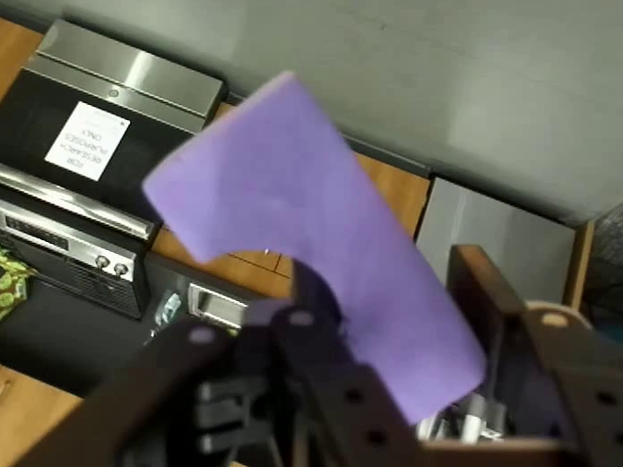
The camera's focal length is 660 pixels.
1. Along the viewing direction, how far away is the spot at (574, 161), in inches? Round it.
89 inches
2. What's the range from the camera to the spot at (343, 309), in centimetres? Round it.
15 centimetres
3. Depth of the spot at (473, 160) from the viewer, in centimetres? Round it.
246 centimetres
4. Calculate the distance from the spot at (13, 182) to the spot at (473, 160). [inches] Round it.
64 inches
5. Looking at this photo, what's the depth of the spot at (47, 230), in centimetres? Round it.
208 centimetres
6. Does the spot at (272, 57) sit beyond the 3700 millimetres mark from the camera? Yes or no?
no
